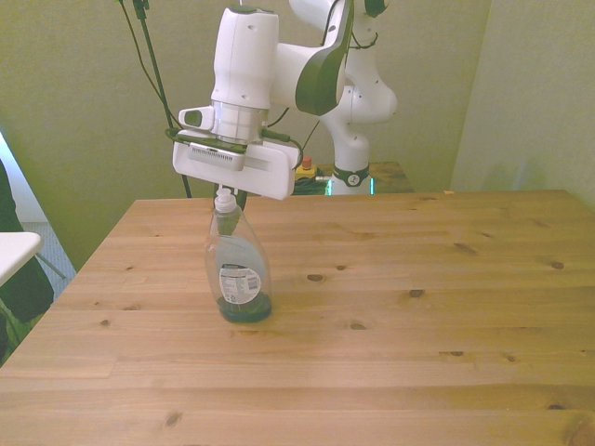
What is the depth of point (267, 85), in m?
0.51
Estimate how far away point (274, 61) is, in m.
0.51
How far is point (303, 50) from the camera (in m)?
0.55
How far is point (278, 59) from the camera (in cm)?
54.8
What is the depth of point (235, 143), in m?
0.53
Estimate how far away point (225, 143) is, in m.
0.53
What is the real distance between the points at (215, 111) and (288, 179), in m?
0.14
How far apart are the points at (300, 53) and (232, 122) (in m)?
0.15
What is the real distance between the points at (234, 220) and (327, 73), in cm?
27.0
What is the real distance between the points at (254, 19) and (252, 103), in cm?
10.3
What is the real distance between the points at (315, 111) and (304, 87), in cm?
4.2
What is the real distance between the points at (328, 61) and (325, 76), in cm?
2.2
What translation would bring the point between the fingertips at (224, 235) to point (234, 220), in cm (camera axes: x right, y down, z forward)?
2.0, -2.5, -1.4
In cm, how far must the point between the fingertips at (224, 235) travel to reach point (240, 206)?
6.0
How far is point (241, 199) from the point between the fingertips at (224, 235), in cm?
7.5
